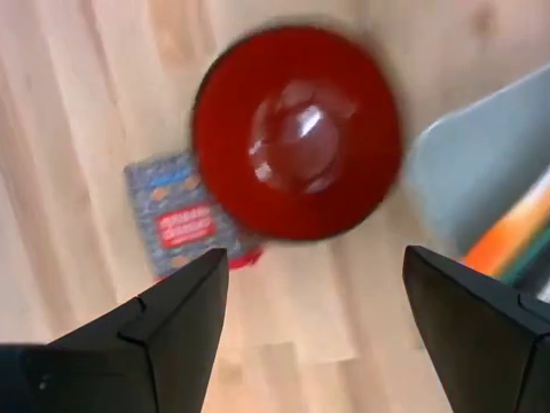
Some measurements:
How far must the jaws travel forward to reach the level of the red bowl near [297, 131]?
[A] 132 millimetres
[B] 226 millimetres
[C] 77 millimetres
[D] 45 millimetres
[A]
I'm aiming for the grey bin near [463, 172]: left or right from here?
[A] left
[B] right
[B]
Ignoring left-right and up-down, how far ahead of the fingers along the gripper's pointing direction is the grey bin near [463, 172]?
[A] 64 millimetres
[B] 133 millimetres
[B]
